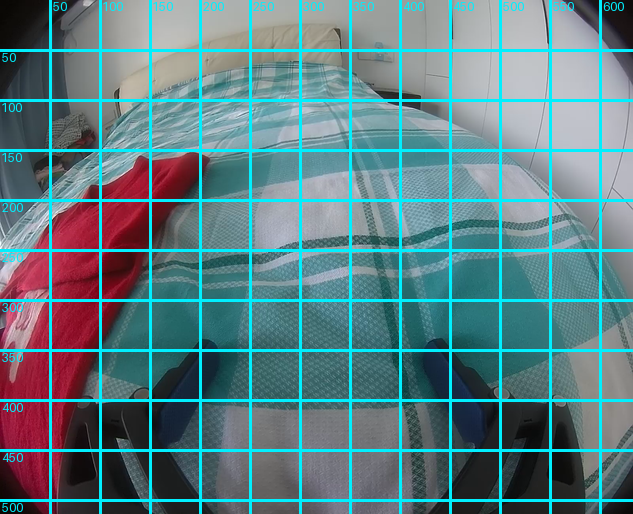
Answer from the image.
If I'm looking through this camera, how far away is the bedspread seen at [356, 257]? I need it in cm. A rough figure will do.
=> 13 cm.
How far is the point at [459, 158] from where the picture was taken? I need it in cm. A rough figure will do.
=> 18 cm.
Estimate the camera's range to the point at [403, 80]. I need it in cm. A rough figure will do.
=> 127 cm.
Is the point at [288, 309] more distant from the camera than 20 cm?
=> No.
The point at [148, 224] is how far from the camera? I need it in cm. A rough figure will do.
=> 16 cm.
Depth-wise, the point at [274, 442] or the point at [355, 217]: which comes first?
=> The point at [274, 442].
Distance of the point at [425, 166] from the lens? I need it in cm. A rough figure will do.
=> 17 cm.
